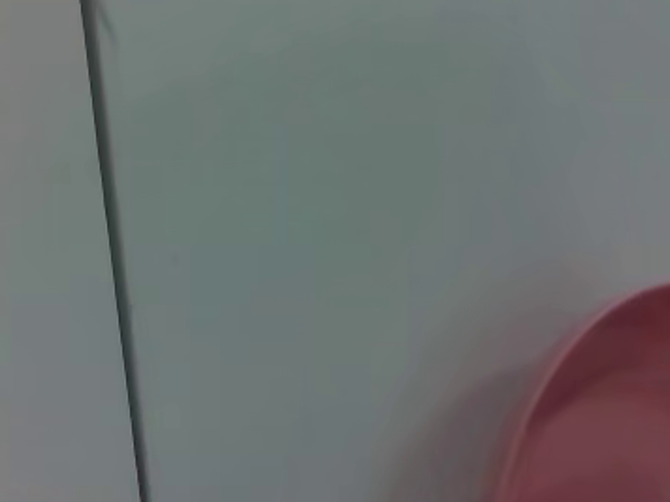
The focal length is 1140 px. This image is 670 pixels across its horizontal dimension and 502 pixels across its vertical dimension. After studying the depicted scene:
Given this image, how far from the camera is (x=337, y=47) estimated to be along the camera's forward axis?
1.382 feet

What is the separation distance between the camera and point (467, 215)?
48.5cm

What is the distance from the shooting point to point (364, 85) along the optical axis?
1.421 feet

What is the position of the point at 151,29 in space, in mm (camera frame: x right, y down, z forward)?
(-60, -73, 369)

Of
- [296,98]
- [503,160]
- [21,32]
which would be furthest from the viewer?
[503,160]

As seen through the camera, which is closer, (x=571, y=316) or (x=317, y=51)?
(x=317, y=51)

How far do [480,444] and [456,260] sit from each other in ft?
0.296

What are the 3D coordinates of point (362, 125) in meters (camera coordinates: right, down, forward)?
(0.010, -0.048, 0.437)

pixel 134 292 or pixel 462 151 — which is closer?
pixel 134 292

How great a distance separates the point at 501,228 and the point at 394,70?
97mm

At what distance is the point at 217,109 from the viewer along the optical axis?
1.287 ft

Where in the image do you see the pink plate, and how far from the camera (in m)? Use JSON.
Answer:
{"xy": [606, 420], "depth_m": 0.522}

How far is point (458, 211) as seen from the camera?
0.481m

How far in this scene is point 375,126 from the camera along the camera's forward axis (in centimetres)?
44.1

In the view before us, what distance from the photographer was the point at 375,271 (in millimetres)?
457

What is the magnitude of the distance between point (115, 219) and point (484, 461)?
0.754 feet

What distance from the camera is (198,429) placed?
416 millimetres

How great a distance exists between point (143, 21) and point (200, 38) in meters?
0.023
